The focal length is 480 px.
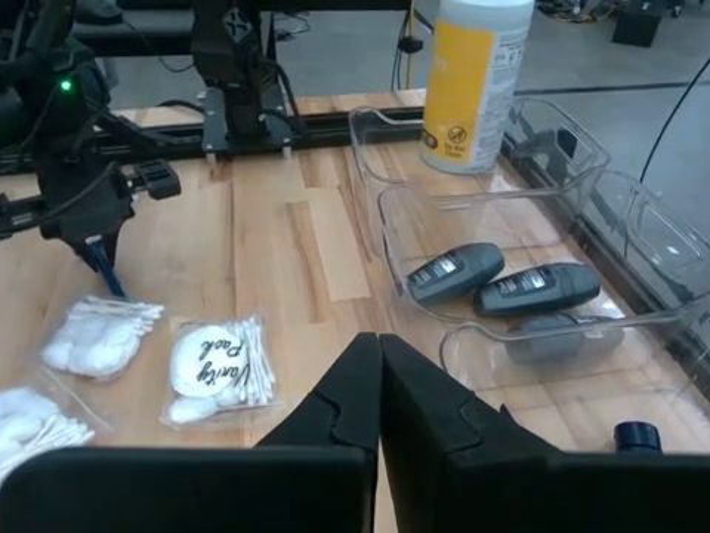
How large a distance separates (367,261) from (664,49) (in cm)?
423.4

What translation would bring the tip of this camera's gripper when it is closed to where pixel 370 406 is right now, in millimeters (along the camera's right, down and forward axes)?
(-5, 1, -39)

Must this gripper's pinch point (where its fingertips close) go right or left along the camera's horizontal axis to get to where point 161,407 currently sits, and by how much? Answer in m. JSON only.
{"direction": "left", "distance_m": 0.164}

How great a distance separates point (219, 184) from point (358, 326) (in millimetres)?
301

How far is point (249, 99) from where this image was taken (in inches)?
25.11

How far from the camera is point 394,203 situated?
60.0 cm

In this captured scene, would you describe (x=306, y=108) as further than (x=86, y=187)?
Yes

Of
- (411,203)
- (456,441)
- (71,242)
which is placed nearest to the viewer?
(456,441)

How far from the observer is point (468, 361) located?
1.405ft

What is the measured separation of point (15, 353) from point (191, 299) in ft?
0.523

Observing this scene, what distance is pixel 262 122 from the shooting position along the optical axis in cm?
66.7

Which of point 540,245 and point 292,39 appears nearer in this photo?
point 540,245

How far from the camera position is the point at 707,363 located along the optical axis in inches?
16.10

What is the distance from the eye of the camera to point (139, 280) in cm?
49.1

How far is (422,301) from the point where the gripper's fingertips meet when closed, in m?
0.358

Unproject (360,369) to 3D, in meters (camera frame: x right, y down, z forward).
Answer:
(0.001, 0.018, 0.084)

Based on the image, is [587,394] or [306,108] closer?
[587,394]

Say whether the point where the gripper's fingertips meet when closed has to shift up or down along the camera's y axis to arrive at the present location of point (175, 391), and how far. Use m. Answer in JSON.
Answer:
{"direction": "down", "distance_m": 0.085}

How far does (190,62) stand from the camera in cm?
95.6

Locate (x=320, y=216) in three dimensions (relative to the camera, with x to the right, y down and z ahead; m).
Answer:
(-0.043, -0.060, 0.580)

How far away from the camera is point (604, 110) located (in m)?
2.876

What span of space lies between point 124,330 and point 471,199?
0.429 meters

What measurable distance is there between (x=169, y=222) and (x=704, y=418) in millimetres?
562

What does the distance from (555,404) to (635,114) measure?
301.3cm

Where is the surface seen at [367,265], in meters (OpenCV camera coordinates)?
(0.013, -0.001, 0.519)

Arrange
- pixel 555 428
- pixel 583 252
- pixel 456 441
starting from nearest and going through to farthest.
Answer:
1. pixel 456 441
2. pixel 555 428
3. pixel 583 252

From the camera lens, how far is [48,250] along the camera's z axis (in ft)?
1.704
